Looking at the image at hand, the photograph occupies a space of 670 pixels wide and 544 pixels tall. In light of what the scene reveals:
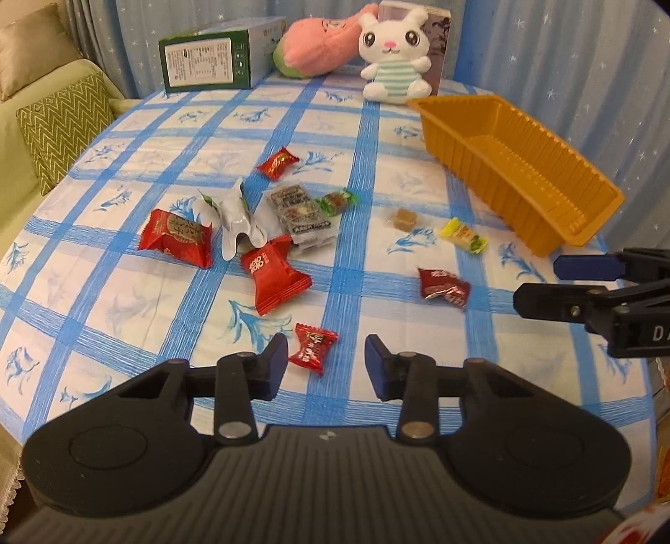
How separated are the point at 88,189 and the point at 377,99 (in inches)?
18.73

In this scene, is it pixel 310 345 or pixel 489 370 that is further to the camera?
pixel 310 345

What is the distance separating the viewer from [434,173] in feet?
1.199

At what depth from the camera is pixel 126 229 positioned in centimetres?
29.0

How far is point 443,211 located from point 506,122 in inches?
9.85

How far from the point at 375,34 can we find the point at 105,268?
52.1 cm

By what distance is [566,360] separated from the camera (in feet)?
0.694

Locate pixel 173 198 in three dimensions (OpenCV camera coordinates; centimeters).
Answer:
(-17.6, -7.7, 32.3)

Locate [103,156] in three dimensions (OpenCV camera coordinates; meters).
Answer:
(-0.358, -0.173, 0.383)

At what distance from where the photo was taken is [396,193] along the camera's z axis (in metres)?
0.337

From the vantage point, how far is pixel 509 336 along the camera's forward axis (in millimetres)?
230

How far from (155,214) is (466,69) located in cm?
79.5

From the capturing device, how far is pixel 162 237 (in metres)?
0.238

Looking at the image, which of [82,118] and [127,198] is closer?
[127,198]

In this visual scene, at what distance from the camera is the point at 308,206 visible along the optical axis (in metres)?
0.288

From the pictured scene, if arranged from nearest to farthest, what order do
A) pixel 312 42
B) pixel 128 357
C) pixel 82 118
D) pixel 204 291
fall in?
pixel 128 357 → pixel 204 291 → pixel 312 42 → pixel 82 118

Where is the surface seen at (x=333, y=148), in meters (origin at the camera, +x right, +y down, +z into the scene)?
(0.008, -0.151, 0.387)

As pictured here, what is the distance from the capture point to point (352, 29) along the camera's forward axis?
47.4 centimetres

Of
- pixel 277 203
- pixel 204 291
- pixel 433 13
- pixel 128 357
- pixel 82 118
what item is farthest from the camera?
pixel 82 118

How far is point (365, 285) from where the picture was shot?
26.1 centimetres

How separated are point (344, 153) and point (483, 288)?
0.237 m

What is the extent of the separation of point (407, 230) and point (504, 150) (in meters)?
0.278
